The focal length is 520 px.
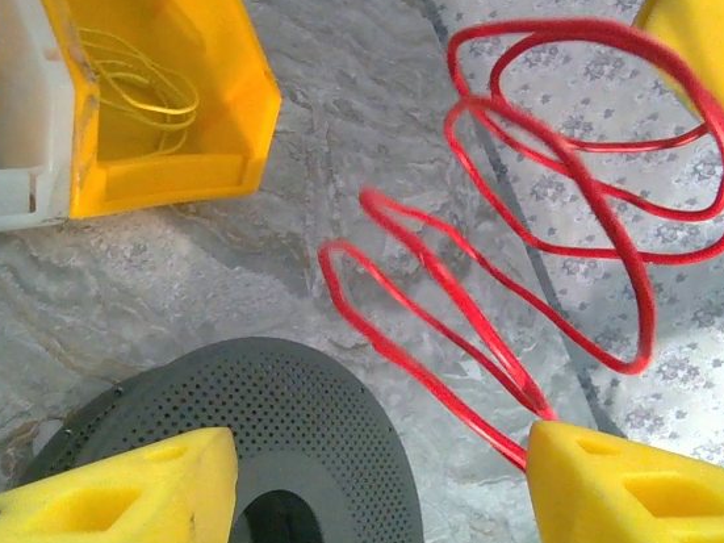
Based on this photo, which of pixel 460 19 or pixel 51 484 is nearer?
pixel 51 484

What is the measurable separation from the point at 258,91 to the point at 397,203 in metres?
0.221

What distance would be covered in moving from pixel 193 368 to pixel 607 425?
68.3 cm

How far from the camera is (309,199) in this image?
1.371ft

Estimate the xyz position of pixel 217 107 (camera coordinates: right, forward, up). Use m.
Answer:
(-0.094, 0.334, 0.107)

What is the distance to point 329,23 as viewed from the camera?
521 mm

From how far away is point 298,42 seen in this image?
0.474m

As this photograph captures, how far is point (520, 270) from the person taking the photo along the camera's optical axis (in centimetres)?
65.3

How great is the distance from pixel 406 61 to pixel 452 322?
324 millimetres

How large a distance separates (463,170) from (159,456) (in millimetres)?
591

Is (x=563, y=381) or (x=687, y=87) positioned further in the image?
(x=563, y=381)

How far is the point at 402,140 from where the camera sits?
0.548m

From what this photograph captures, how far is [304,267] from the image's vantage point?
1.282 feet

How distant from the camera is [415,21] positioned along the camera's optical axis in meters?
0.669

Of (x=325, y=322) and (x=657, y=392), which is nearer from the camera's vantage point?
(x=325, y=322)

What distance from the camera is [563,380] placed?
0.641 meters

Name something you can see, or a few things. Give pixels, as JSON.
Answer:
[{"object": "cable", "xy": [442, 388]}]

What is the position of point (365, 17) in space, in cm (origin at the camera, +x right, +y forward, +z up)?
(0.4, 57.8, 28.9)
